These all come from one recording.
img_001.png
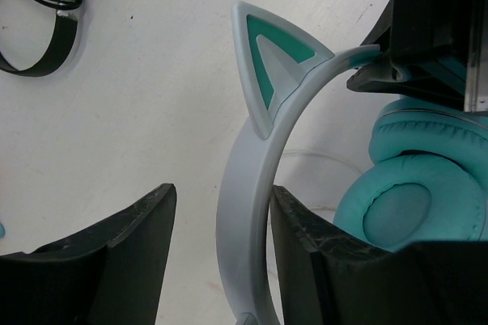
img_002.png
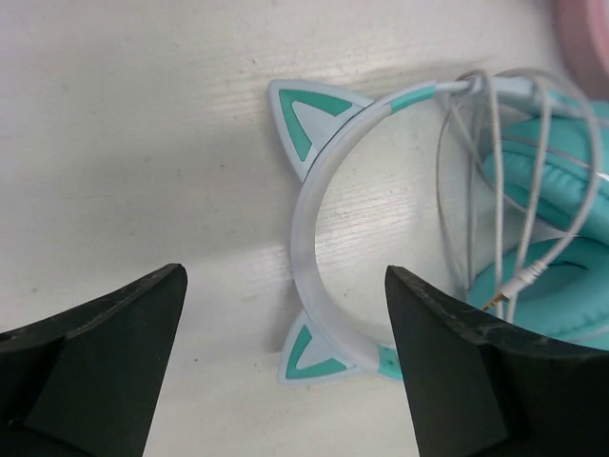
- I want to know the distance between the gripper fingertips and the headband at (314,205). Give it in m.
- 0.069 m
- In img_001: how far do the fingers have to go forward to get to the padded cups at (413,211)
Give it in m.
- 0.008 m
